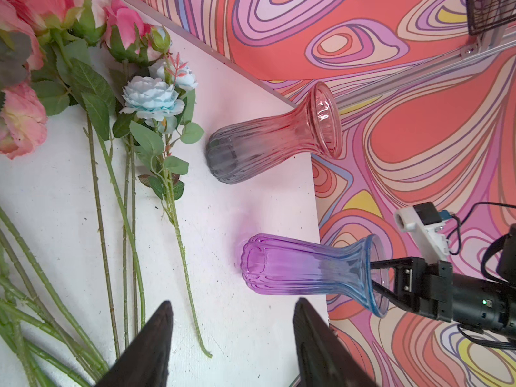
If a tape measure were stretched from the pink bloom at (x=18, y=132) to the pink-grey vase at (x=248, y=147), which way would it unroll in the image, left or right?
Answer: right
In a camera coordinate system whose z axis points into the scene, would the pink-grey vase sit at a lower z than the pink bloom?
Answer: no
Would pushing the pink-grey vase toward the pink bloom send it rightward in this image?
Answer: no
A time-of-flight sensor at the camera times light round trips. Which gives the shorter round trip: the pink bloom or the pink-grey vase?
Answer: the pink bloom
